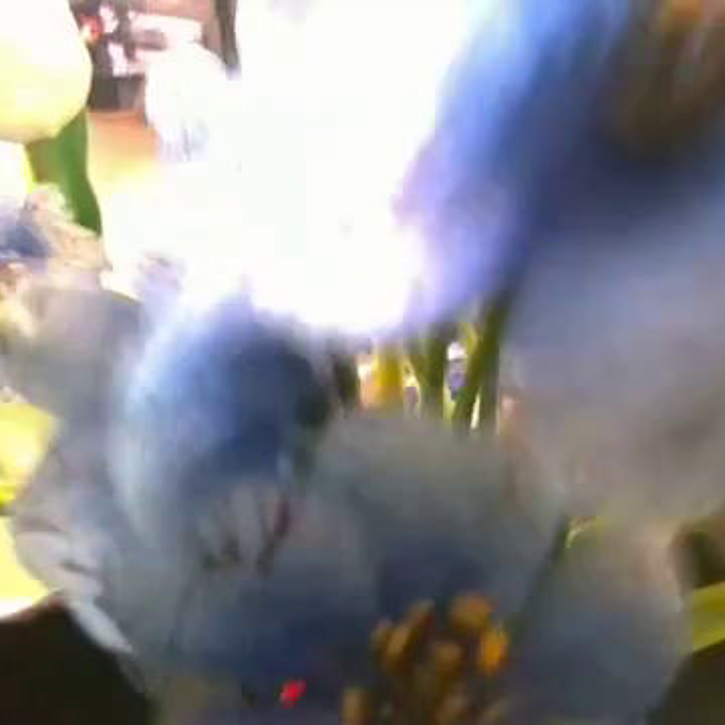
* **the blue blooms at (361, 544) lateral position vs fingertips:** 1.4 cm left.
